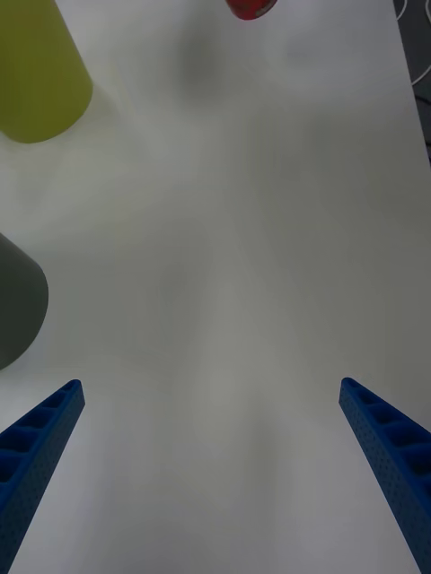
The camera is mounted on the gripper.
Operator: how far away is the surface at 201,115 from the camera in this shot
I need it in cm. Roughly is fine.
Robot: 47 centimeters
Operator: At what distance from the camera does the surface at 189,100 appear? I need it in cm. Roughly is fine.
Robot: 48 centimeters
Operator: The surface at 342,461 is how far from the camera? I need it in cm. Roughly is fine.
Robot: 30 centimeters
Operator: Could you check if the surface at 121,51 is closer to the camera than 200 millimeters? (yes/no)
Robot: no
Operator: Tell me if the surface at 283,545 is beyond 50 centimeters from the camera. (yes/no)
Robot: no
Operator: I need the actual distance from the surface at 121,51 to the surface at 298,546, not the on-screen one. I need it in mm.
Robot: 665 millimeters
